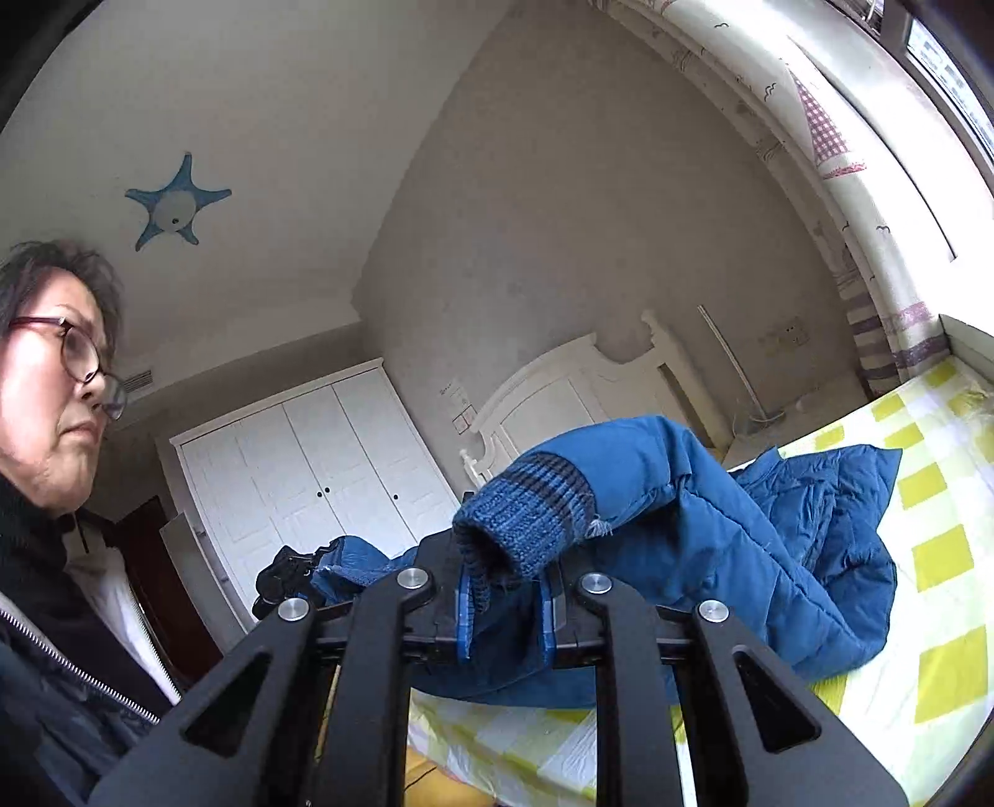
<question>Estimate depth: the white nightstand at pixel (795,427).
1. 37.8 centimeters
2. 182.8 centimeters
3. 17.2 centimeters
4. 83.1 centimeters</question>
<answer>4</answer>
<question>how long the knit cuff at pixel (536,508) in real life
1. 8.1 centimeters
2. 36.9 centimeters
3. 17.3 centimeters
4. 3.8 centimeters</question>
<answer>4</answer>
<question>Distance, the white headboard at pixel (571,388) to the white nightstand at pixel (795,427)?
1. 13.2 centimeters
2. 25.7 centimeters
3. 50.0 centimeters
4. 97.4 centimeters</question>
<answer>4</answer>
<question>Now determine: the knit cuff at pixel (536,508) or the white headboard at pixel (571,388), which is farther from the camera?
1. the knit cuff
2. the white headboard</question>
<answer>2</answer>
